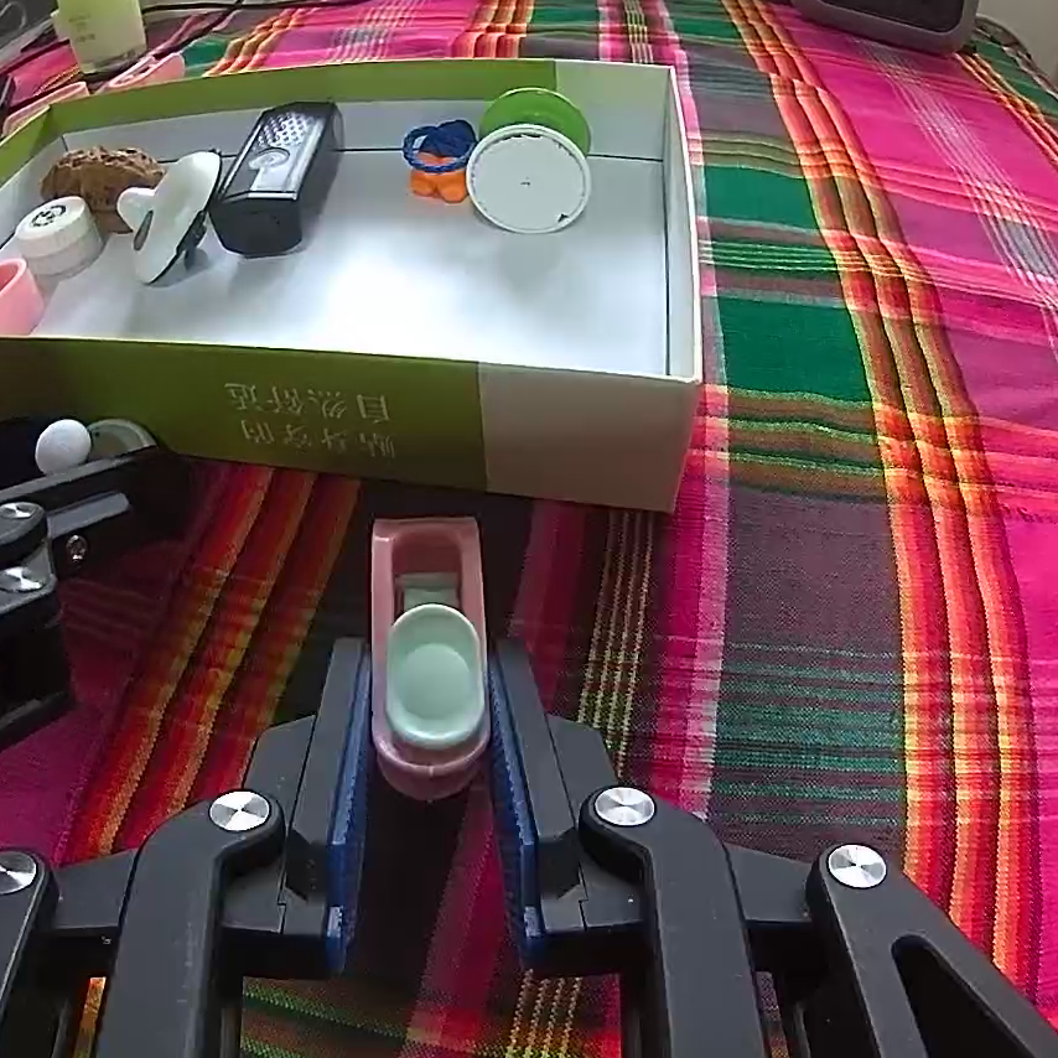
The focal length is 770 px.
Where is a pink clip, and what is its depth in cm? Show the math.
Position in the image: (421, 560)
Edge pixels: (372, 659), (486, 658)
Span in the image = sqrt((486 - 372)^2 + (659 - 658)^2) = 114 px
True span ≈ 1.7 cm
Distance from the camera = focal length * true span / span in the image = 770 * 1.7 / 114 = 11.5 cm
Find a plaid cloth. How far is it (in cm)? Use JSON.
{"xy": [1006, 589], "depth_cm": 12.1}
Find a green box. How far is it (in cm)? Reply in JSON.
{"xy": [538, 387], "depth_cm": 12.7}
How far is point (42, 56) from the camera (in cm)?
46.1
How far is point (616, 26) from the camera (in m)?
0.33
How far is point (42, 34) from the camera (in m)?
0.52
